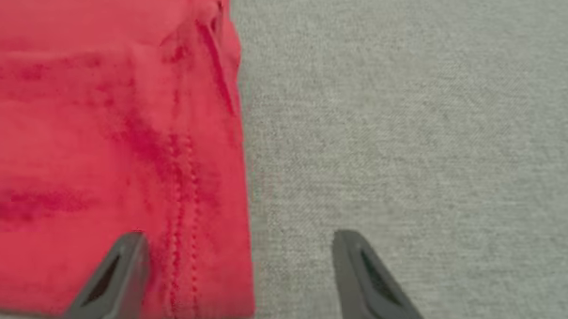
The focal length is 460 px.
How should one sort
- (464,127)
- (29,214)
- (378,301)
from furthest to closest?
(464,127) > (29,214) > (378,301)

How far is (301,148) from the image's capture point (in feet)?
0.481

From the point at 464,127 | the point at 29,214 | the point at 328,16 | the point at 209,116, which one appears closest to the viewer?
the point at 29,214

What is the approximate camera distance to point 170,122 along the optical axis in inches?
4.96

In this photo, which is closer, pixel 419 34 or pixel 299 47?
pixel 299 47

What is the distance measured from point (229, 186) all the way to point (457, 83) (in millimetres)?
113

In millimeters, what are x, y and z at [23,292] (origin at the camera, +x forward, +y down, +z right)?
(94, 30, -58)

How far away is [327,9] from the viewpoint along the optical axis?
217 millimetres

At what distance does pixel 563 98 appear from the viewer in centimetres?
19.7

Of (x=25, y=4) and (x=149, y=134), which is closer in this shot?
(x=149, y=134)

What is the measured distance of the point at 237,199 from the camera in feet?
0.378

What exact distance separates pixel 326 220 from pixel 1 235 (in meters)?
0.083

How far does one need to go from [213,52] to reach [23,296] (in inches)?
3.42

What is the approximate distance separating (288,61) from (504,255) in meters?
0.098

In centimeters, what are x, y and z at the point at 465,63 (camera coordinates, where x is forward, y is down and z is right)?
(20.2, -3.8, 7.2)

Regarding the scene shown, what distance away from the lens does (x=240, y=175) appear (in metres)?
0.120

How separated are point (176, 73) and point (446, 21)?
144 millimetres

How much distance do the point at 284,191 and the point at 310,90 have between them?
5.1 cm

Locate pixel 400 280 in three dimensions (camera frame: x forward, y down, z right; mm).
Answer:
(119, 31, 29)

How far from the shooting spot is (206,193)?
4.54 inches

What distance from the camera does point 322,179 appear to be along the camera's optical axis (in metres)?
0.138

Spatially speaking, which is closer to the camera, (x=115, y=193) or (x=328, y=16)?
(x=115, y=193)

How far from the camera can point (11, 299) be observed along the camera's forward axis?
9.4cm
